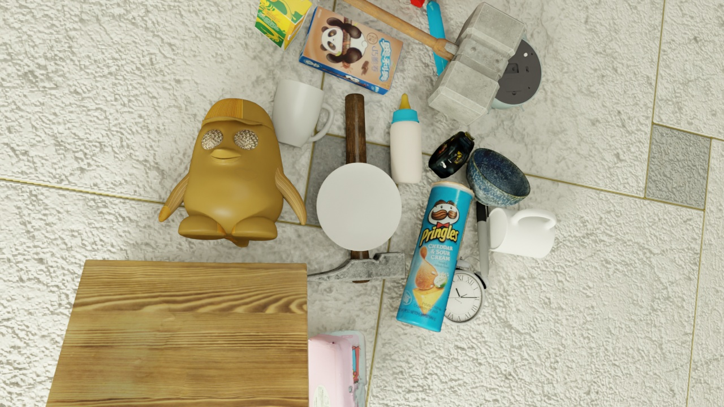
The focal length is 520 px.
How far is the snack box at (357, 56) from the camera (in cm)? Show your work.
Edges: (307, 33), (395, 68)
True span across the line of sight ≈ 15.1 cm
Span in pixels = sqrt((395 - 307)^2 + (68 - 33)^2) = 95 px
Distance from the camera = focal length * true span / span in pixels = 520 * 15.1 / 95 = 82.7 cm
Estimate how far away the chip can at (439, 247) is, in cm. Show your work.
Edges: (454, 182), (417, 326)
True span across the line of sight ≈ 23.5 cm
Span in pixels = sqrt((454 - 417)^2 + (326 - 182)^2) = 149 px
Distance from the camera = focal length * true span / span in pixels = 520 * 23.5 / 149 = 82.0 cm
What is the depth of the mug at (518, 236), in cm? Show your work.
Edges: (489, 233), (555, 233)
True span across the line of sight ≈ 10.9 cm
Span in pixels = 555 - 489 = 66 px
Distance from the camera = focal length * true span / span in pixels = 520 * 10.9 / 66 = 85.9 cm
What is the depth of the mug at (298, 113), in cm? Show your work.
Edges: (298, 81), (298, 147)
True span across the line of sight ≈ 10.1 cm
Span in pixels = 147 - 81 = 66 px
Distance from the camera = focal length * true span / span in pixels = 520 * 10.1 / 66 = 79.6 cm
